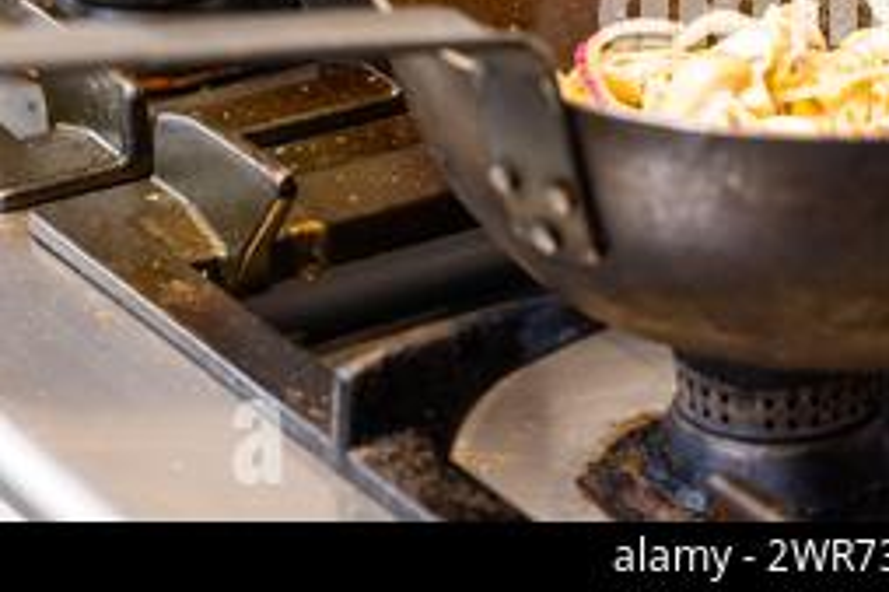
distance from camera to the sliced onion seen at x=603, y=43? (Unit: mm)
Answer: 1687 millimetres
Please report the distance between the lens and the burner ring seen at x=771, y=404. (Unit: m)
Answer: 1.554 metres
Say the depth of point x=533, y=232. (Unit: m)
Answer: 1.474 metres
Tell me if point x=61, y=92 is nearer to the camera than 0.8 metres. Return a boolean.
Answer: false
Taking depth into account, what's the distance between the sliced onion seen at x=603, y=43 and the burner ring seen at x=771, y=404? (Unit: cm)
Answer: 18.5 centimetres
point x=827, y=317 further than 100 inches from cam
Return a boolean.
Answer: false
